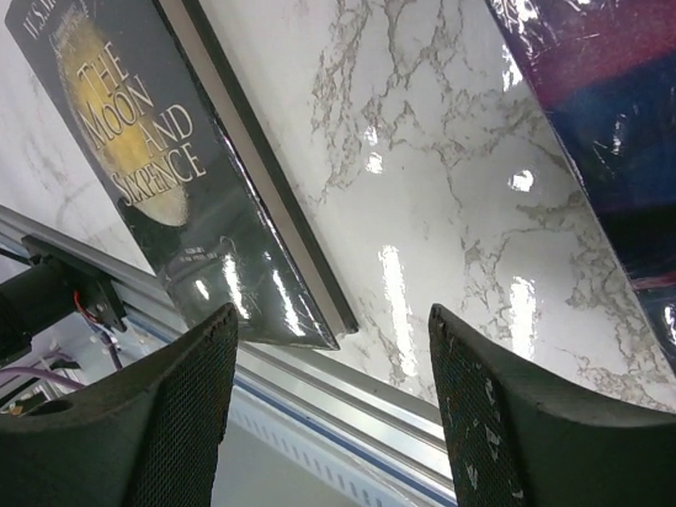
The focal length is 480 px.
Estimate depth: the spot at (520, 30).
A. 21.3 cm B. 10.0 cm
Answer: B
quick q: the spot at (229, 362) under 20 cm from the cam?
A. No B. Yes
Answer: B
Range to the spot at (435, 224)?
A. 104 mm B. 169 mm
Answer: B
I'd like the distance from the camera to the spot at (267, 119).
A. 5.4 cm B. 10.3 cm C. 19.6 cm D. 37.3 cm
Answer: C
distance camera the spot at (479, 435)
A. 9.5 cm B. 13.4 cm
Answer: A
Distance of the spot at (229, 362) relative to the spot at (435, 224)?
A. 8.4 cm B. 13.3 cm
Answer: A
